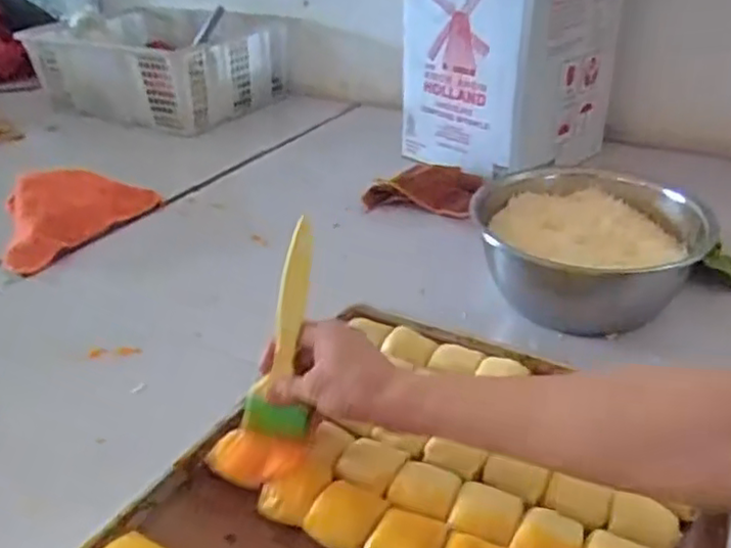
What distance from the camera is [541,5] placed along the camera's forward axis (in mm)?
867

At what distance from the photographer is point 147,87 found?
1.205 metres

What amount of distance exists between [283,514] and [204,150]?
3.028 ft

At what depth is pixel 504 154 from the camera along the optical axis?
100.4 centimetres

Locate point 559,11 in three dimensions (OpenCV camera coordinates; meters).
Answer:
(0.251, -0.339, 0.879)

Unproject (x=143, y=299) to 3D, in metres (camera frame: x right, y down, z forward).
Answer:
(-0.255, 0.029, 0.781)

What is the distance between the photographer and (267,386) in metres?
0.541

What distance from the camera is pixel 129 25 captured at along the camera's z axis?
149.6 centimetres

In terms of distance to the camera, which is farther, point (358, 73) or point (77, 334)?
point (358, 73)

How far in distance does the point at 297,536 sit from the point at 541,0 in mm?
705

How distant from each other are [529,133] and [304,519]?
2.294 ft

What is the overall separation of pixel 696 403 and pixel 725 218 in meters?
0.959

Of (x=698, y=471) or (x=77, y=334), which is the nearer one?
(x=698, y=471)

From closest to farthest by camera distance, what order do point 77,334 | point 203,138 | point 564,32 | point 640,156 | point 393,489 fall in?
point 393,489 < point 77,334 < point 564,32 < point 640,156 < point 203,138

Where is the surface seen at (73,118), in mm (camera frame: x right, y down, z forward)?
(-550, -293, 1282)

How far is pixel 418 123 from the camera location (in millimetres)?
1061

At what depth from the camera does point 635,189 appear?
0.793 meters

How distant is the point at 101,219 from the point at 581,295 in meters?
0.644

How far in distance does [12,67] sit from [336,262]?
1.089m

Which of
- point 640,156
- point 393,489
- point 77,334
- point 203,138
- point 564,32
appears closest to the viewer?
point 393,489

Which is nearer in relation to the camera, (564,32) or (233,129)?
(564,32)

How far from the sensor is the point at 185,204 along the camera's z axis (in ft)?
3.204

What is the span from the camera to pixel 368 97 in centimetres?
138.2
